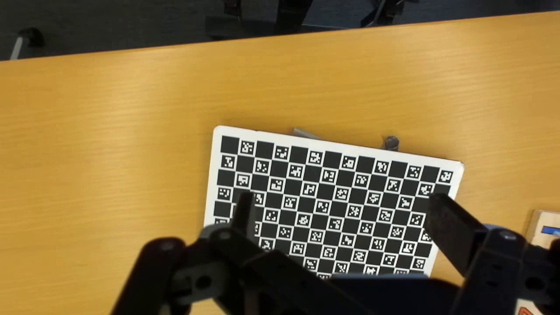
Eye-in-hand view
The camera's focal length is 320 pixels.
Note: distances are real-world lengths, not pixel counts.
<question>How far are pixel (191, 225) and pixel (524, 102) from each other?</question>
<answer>437 millimetres</answer>
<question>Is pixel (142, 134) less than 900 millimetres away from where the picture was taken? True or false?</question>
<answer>True</answer>
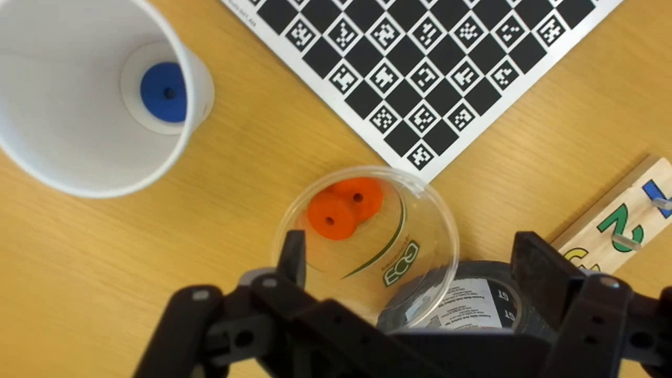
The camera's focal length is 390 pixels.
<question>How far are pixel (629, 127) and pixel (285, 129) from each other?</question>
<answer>268 millimetres</answer>
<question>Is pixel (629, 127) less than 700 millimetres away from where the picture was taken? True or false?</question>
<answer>True</answer>
